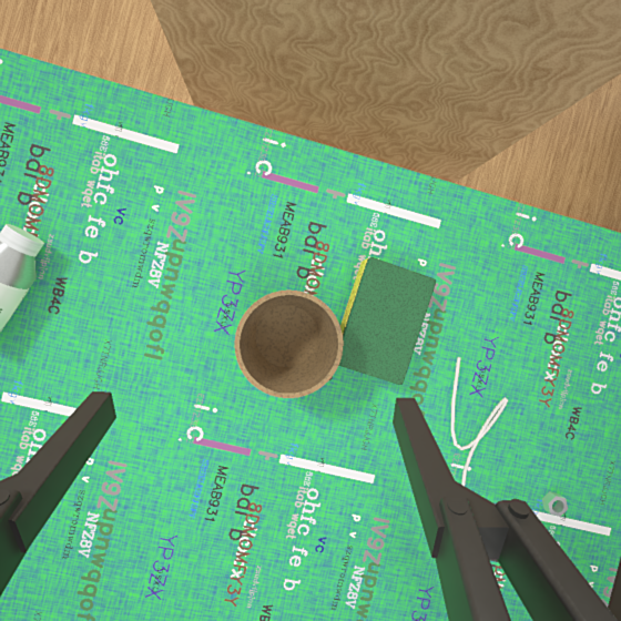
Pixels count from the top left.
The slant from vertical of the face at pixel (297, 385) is 3 deg.
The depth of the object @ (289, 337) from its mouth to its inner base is 7.3 centimeters.
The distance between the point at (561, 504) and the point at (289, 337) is 32.7 centimeters.
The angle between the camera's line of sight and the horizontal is 85 deg.
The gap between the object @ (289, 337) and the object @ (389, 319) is 0.6 centimeters.
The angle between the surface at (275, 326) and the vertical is 90 deg.
